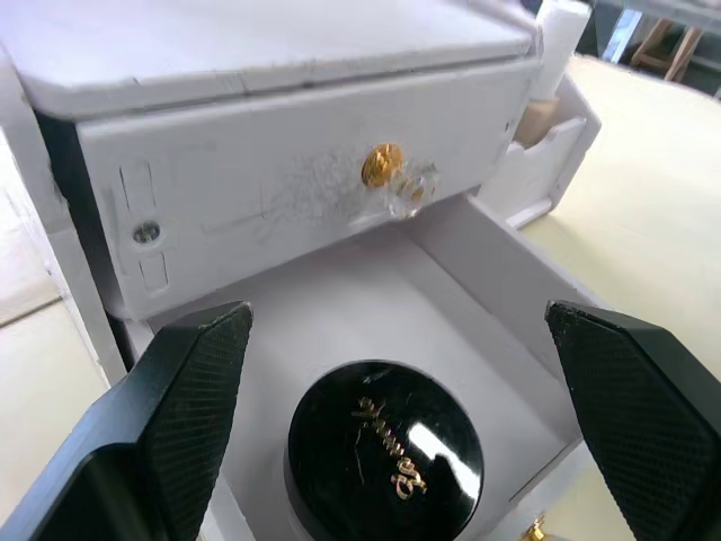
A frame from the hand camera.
What depth does the camera see point (558, 342) at?
=> The distance between the lens and point (558, 342) is 9.7 centimetres.
Please report the distance between the lens and point (196, 444).
=> From the viewpoint of this photo, point (196, 444) is 6.9 centimetres away.
How far from the camera would you say point (633, 380) is?
=> Judging by eye, point (633, 380) is 7.1 centimetres from the camera.
What distance separates point (196, 24) from the camera?
=> The z-distance from the camera to point (196, 24) is 11.3 centimetres.
How far away does point (401, 285) sit from the point where this was shot?
=> In this image, the depth of point (401, 285) is roughly 20.2 centimetres.
Distance of point (172, 335) from the lens?
=> From the viewpoint of this photo, point (172, 335) is 7.7 centimetres away.
I need the actual distance from point (196, 444) to point (196, 24), not the on-screen one.
=> The straight-line distance between point (196, 444) and point (196, 24) is 10.1 centimetres.
Say the depth of point (153, 91).
=> Seen from the camera, point (153, 91) lies at a depth of 8.4 centimetres.
